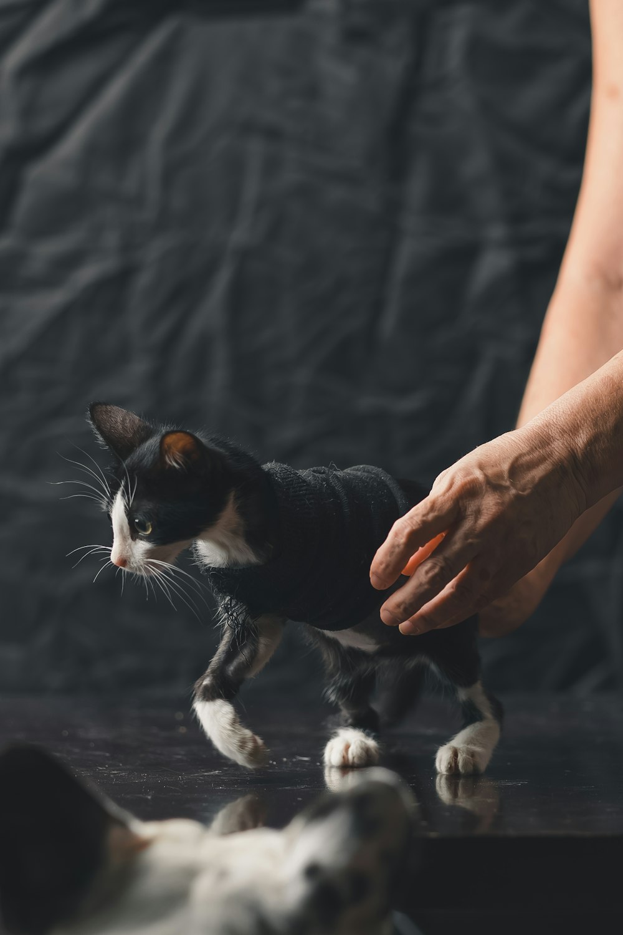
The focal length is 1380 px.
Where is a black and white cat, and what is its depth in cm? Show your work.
Location: (285, 580)
Edge pixels: (91, 406), (486, 759)
Size in pixels = √((486 - 91)² + (759 - 406)²) = 530 px
Real size ≈ 29.0 cm
Distance from the camera = focal length · real size / size in pixels = 1380 · 29.0 / 530 = 75.5 cm
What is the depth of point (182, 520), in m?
0.738
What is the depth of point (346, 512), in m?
0.750
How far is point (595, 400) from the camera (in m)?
0.770
